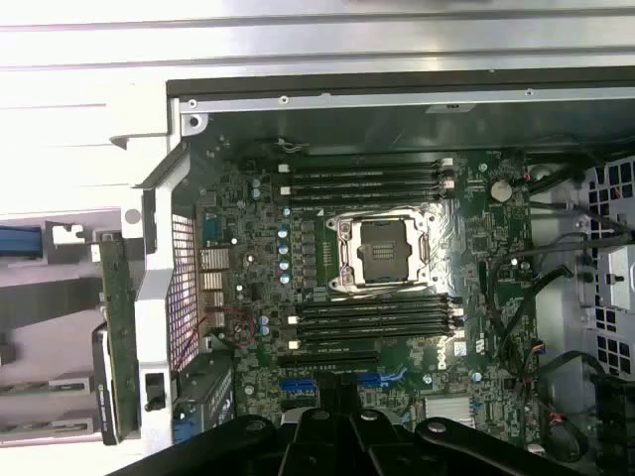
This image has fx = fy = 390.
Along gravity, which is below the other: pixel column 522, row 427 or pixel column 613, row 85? pixel column 522, row 427
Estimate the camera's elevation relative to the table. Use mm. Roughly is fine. 371 millimeters
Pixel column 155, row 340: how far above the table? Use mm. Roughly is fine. 159 millimeters
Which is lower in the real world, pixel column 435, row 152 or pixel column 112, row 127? pixel column 435, row 152
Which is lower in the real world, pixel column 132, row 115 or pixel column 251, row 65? pixel column 251, row 65
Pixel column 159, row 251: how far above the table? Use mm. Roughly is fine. 146 millimeters
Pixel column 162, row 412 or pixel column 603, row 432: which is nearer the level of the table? pixel column 603, row 432
